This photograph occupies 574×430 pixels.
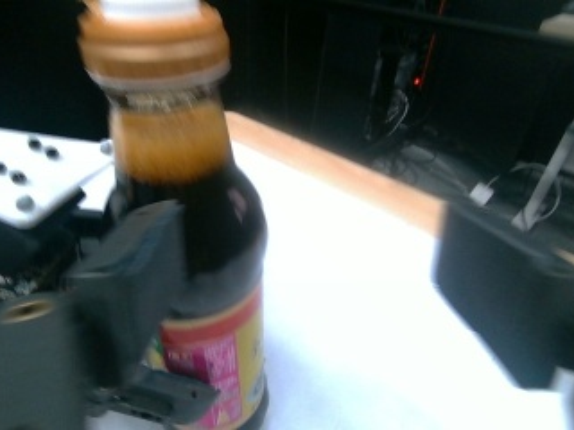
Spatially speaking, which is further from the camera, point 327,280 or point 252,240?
point 327,280

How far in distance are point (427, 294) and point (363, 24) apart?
1.264 m

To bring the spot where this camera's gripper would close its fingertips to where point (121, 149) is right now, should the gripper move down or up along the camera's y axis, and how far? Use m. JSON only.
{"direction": "up", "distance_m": 0.028}

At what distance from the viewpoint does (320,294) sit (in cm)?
32.9

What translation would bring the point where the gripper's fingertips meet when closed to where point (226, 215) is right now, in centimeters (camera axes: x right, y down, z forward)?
(-2.7, -0.6, 2.4)

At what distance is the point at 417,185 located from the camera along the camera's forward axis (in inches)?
68.43

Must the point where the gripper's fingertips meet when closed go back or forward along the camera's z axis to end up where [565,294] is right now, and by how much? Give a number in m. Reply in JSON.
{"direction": "back", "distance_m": 0.046}

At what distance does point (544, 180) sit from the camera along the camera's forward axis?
1418 millimetres

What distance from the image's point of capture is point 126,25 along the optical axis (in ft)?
0.341

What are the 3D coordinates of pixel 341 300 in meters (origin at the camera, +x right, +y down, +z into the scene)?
(0.045, 0.071, 0.325)

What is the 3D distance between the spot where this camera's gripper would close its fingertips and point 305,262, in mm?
249

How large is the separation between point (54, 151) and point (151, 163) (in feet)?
0.179

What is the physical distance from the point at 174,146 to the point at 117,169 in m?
0.027

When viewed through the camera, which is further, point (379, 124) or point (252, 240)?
point (379, 124)

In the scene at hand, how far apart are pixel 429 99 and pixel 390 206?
5.363 ft

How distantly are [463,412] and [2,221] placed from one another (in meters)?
0.276

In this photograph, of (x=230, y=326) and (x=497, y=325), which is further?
(x=230, y=326)

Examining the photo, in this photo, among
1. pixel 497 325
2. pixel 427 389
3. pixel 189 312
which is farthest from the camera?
pixel 427 389

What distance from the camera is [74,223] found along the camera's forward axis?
0.183 metres

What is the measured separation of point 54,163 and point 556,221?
1.849m

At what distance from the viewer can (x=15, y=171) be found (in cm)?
13.3

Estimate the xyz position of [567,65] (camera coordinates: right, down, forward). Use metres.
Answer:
(0.929, -0.497, 1.304)

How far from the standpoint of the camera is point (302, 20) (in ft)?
4.243

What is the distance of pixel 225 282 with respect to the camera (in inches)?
5.44

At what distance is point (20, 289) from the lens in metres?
0.146

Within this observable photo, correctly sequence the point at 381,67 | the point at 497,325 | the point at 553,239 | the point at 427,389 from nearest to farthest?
the point at 497,325
the point at 427,389
the point at 553,239
the point at 381,67

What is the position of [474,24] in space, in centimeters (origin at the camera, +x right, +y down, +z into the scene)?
(44.7, -45.6, 93.5)
